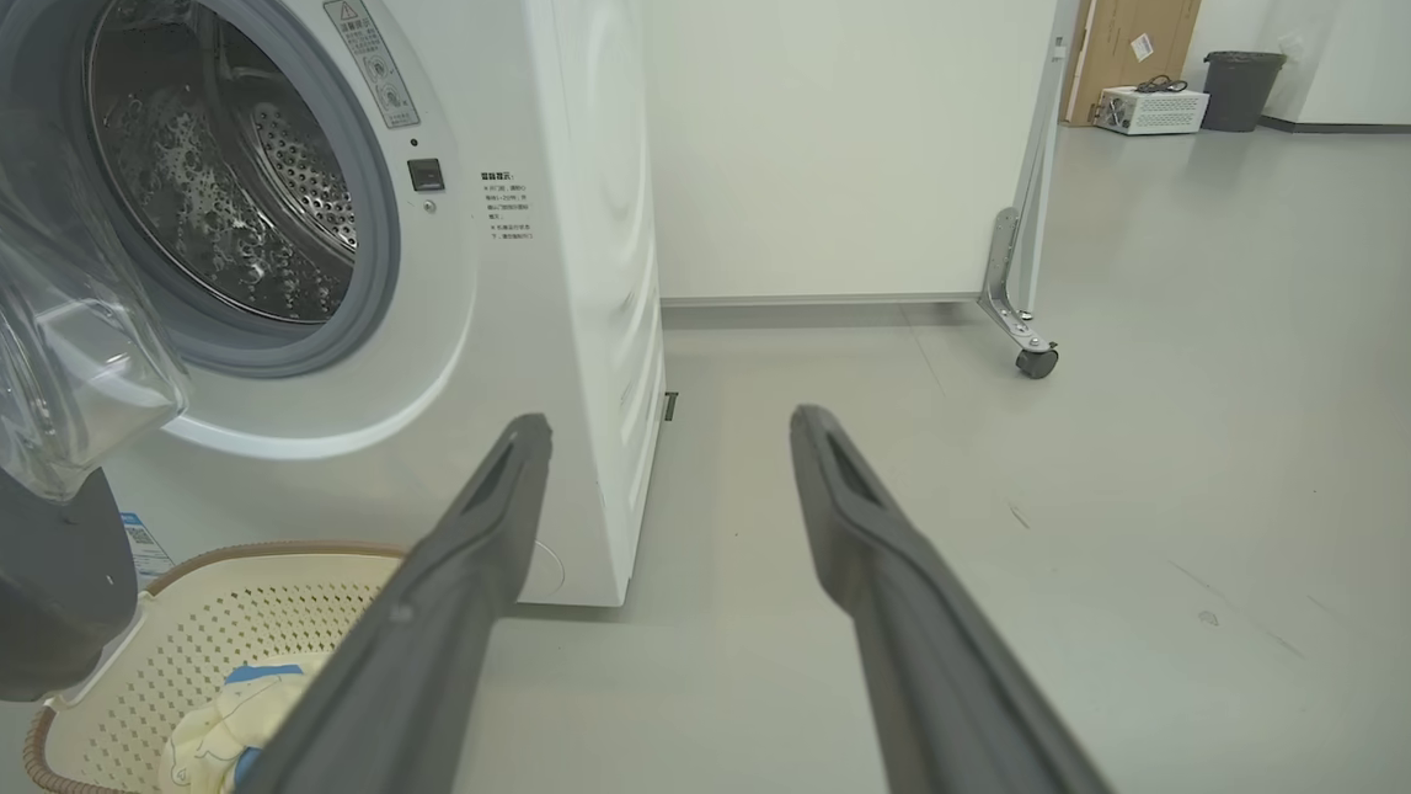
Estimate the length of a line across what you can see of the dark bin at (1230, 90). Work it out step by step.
Actual size ≈ 26.0 cm
Opposite edges: (1204, 90), (1270, 92)
Size in pixels = sqrt((1270 - 1204)^2 + (92 - 90)^2) = 66 px
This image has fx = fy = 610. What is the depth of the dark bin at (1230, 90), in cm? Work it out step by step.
Distance from the camera = focal length * actual size / size in pixels = 610 * 26.0 / 66 = 240.3 cm
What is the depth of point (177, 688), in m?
0.54
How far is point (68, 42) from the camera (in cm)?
43.9
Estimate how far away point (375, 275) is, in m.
0.47
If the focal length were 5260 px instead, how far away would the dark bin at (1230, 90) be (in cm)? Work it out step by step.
Distance from the camera = focal length * actual size / size in pixels = 5260 * 26.0 / 66 = 2072.1 cm
